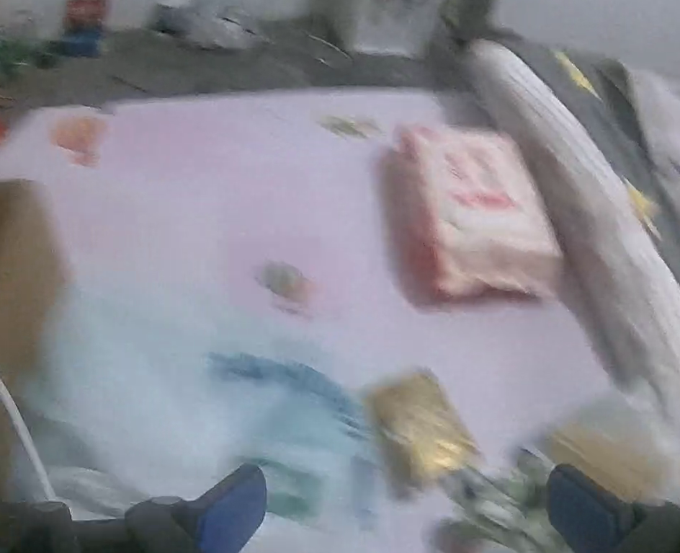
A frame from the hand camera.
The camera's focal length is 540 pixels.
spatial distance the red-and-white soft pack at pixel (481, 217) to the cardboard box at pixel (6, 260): 34.5 cm.
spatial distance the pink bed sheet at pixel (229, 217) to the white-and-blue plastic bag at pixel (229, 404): 23.6 cm.
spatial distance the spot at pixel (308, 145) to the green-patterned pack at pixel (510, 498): 38.1 cm.
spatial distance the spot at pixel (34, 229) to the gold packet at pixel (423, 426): 27.9 cm.
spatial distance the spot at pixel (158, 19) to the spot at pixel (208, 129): 131.0 cm.
